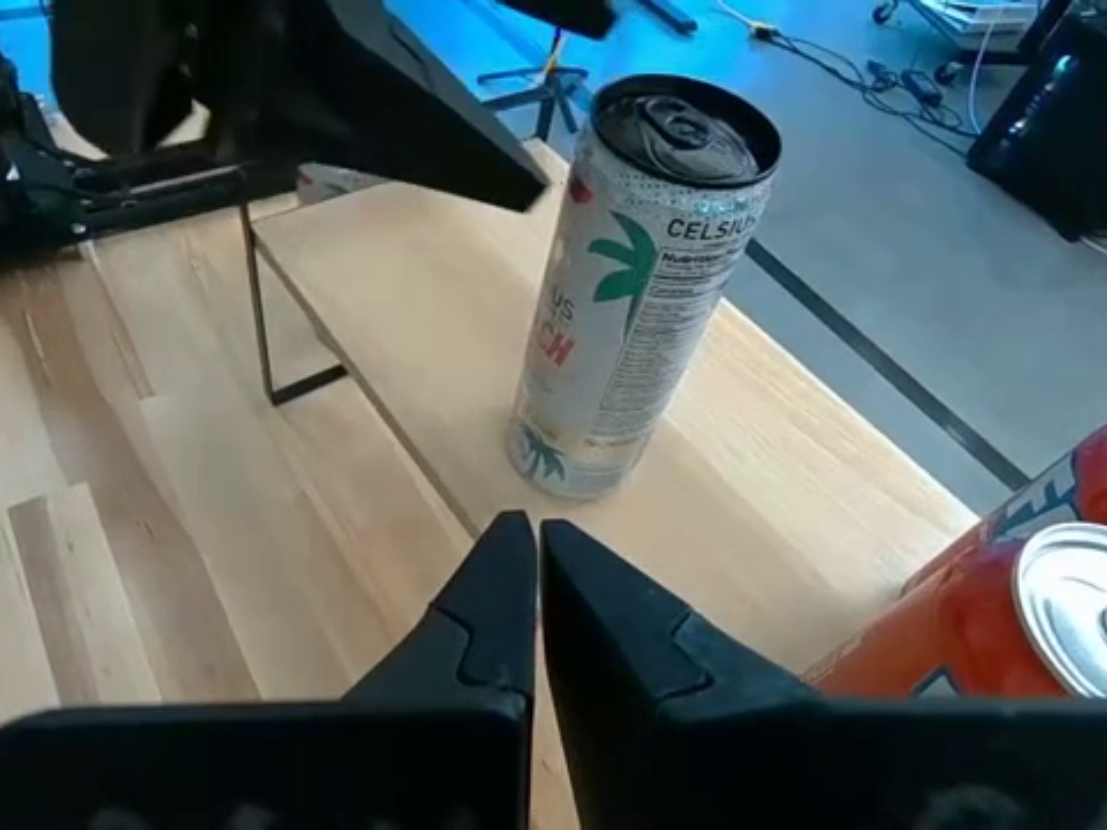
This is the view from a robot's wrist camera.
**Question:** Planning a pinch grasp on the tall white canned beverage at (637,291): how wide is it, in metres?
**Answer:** 0.055 m

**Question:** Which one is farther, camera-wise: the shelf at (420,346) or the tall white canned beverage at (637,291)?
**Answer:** the shelf

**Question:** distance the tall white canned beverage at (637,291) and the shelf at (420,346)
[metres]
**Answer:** 0.152 m

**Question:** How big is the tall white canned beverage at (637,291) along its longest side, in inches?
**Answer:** 6.3 in

